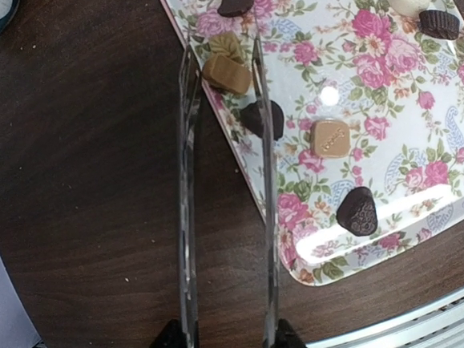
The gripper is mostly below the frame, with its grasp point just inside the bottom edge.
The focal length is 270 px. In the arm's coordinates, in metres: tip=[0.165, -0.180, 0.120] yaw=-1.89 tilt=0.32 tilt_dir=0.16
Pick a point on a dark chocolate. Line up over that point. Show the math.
Dark chocolate: pixel (236, 3)
Where the gripper would land: (250, 241)
Error right in the picture: about -0.007 m
Error up in the picture: about 0.175 m
Picture right, in the arm's axes = (cos(yaw), sin(yaw)) = (cos(-1.89), sin(-1.89)) = (-0.314, -0.949)
Picture up, in the arm's axes = (-sin(yaw), cos(yaw)) = (0.949, -0.314)
Move = error right * picture right + error up * picture up = -0.007 * (-0.314, -0.949) + 0.175 * (0.949, -0.314) = (0.168, -0.048) m
Target = tip + move = (0.165, -0.180) + (0.168, -0.048) = (0.333, -0.228) m
Length of the move = sqrt(0.168^2 + (-0.048)^2) = 0.175 m
Lined up already (within 0.02 m)? 0.175 >= 0.02, so no
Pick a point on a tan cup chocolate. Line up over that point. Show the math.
Tan cup chocolate: pixel (331, 134)
Where the gripper would land: (250, 241)
Error right in the picture: about 0.054 m
Error up in the picture: about 0.081 m
Picture right, in the arm's axes = (cos(yaw), sin(yaw)) = (cos(-1.89), sin(-1.89)) = (-0.314, -0.949)
Picture up, in the arm's axes = (-sin(yaw), cos(yaw)) = (0.949, -0.314)
Move = error right * picture right + error up * picture up = 0.054 * (-0.314, -0.949) + 0.081 * (0.949, -0.314) = (0.060, -0.077) m
Target = tip + move = (0.165, -0.180) + (0.060, -0.077) = (0.225, -0.257) m
Length of the move = sqrt(0.060^2 + (-0.077)^2) = 0.098 m
Lined up already (within 0.02 m)? 0.098 >= 0.02, so no
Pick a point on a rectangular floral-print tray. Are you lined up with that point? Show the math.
Rectangular floral-print tray: pixel (347, 60)
Where the gripper would land: (250, 241)
Error right in the picture: about 0.070 m
Error up in the picture: about 0.136 m
Picture right, in the arm's axes = (cos(yaw), sin(yaw)) = (cos(-1.89), sin(-1.89)) = (-0.314, -0.949)
Picture up, in the arm's axes = (-sin(yaw), cos(yaw)) = (0.949, -0.314)
Move = error right * picture right + error up * picture up = 0.070 * (-0.314, -0.949) + 0.136 * (0.949, -0.314) = (0.107, -0.109) m
Target = tip + move = (0.165, -0.180) + (0.107, -0.109) = (0.272, -0.289) m
Length of the move = sqrt(0.107^2 + (-0.109)^2) = 0.153 m
Lined up (within 0.02 m)? 0.153 >= 0.02, so no
